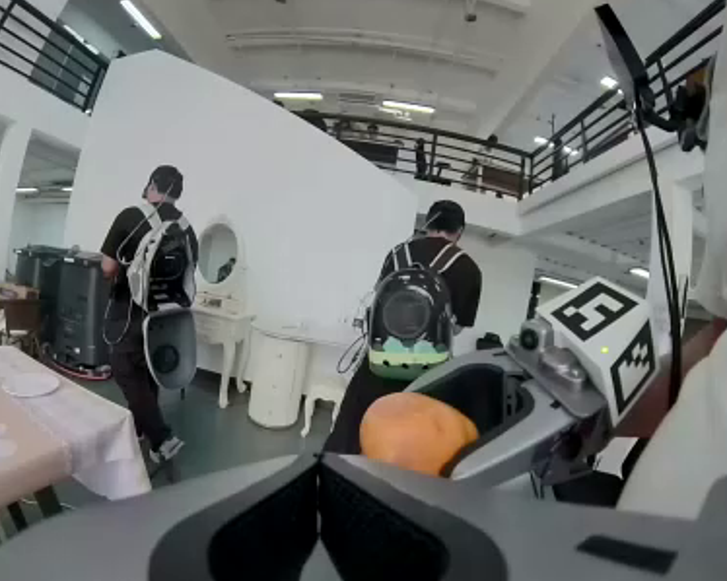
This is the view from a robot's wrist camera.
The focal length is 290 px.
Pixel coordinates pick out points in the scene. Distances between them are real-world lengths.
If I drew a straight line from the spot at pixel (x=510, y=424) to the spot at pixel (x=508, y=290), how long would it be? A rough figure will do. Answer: About 18 feet
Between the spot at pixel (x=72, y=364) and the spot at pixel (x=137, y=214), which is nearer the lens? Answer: The spot at pixel (x=137, y=214)
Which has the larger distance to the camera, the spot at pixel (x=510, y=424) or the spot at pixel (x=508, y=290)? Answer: The spot at pixel (x=508, y=290)
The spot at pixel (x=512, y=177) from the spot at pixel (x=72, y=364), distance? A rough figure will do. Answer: About 19 feet
